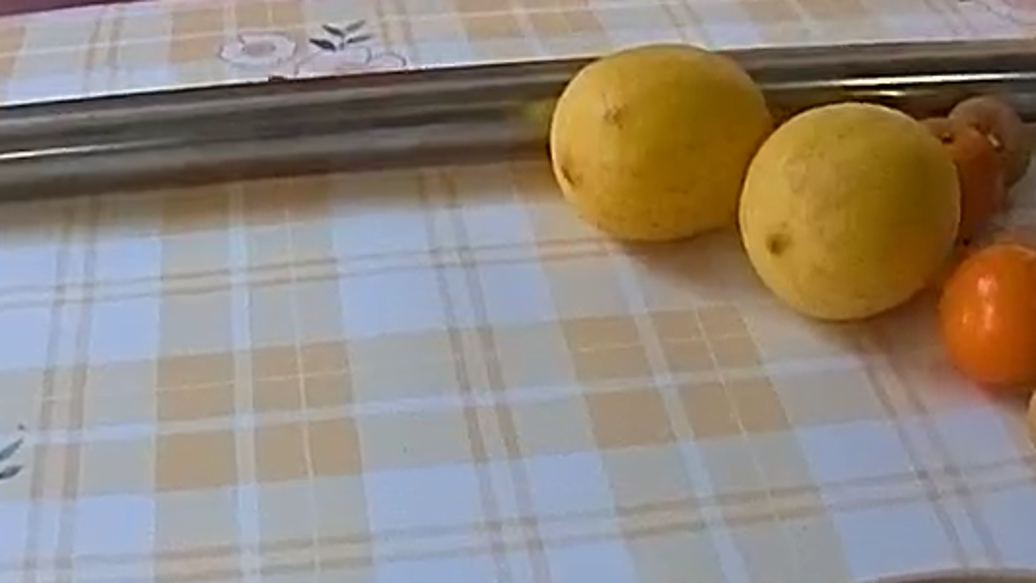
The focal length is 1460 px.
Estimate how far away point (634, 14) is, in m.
0.516
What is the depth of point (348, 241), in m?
0.412
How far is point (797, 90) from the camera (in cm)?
42.4
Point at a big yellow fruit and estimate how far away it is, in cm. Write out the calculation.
Position in the image: (848, 214)
Edge pixels: (850, 105), (850, 319)
Apparent size = 319 - 105 = 214 px
Physical size ≈ 5.5 cm
Depth = focal length · physical size / apparent size = 1460 · 5.5 / 214 = 37.5 cm
